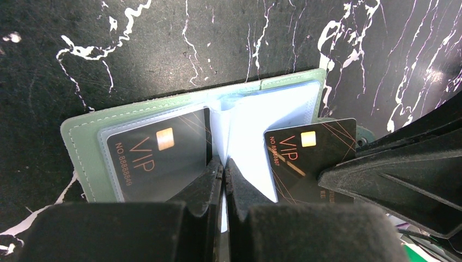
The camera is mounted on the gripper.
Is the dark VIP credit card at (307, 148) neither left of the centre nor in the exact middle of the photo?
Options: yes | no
yes
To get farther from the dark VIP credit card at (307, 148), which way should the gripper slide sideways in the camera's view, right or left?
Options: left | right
left
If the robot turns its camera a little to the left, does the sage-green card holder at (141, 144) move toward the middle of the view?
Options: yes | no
yes
